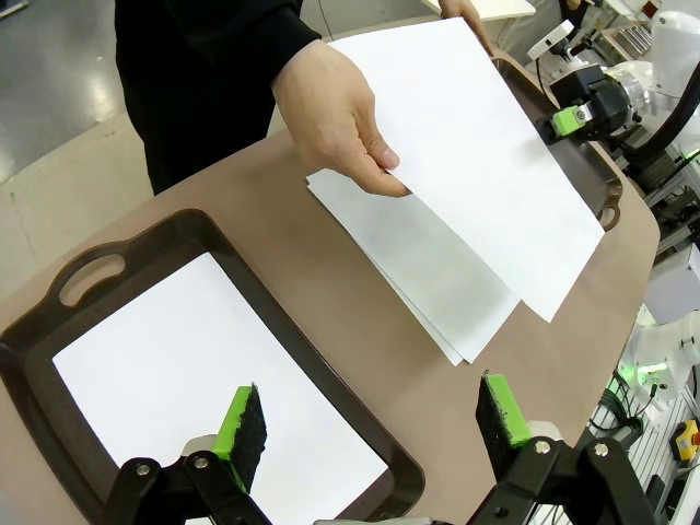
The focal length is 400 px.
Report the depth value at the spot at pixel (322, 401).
roughly 0.38 m
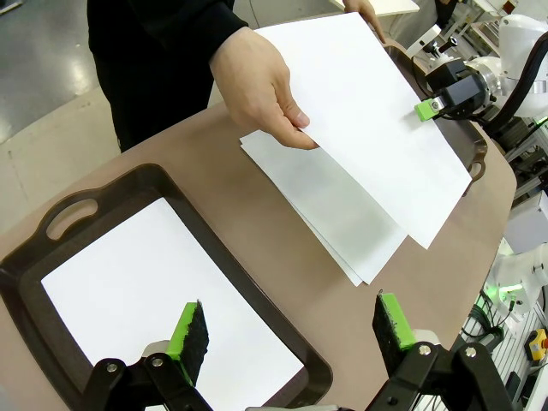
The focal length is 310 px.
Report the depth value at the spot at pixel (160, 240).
roughly 0.39 m
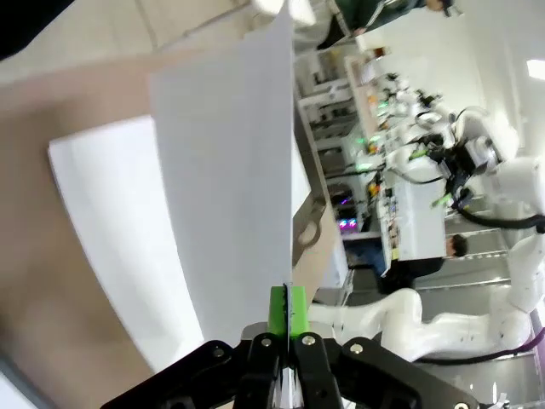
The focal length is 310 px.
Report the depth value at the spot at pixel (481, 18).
roughly 2.82 m
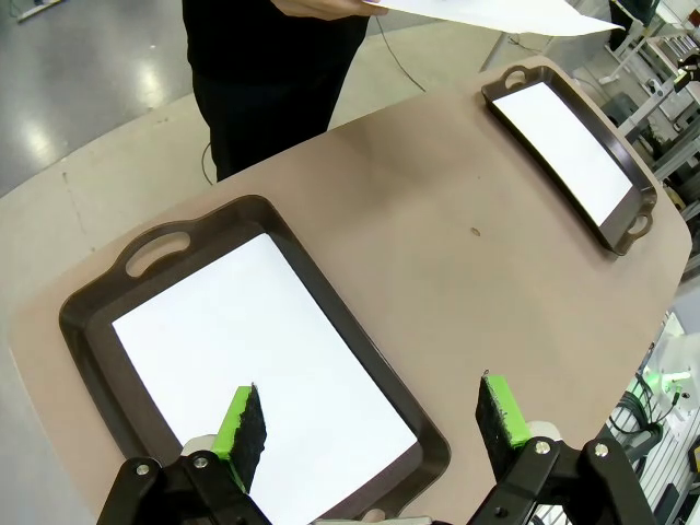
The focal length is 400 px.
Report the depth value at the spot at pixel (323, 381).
roughly 0.42 m
